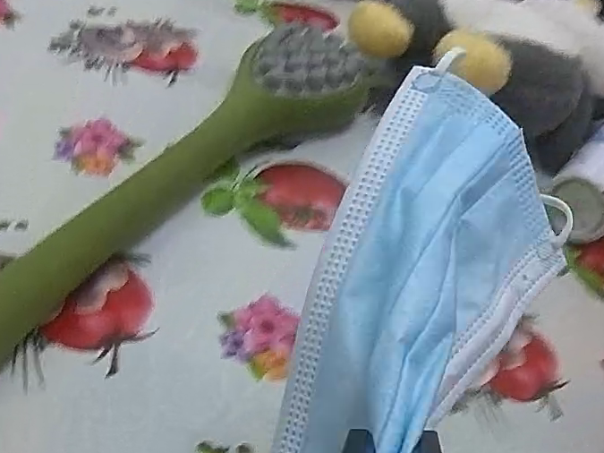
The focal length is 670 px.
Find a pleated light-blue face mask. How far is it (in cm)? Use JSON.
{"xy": [438, 231], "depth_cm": 18.2}
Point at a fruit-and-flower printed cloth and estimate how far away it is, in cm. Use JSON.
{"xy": [179, 274], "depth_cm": 36.3}
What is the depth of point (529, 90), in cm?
48.0
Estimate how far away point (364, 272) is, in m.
0.177
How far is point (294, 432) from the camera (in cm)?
16.8
